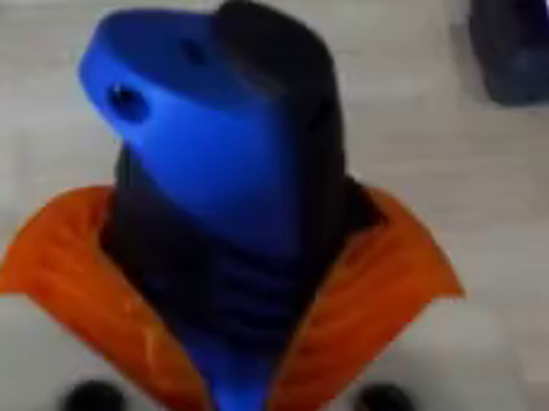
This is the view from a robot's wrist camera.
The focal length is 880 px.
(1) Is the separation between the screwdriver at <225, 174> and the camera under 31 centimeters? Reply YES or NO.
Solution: YES
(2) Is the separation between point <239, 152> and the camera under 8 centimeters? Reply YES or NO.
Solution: NO
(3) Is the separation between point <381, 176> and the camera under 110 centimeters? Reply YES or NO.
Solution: YES
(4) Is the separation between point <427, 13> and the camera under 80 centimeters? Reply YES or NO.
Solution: YES
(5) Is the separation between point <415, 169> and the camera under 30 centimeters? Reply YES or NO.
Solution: NO
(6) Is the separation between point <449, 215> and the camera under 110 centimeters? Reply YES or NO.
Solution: YES
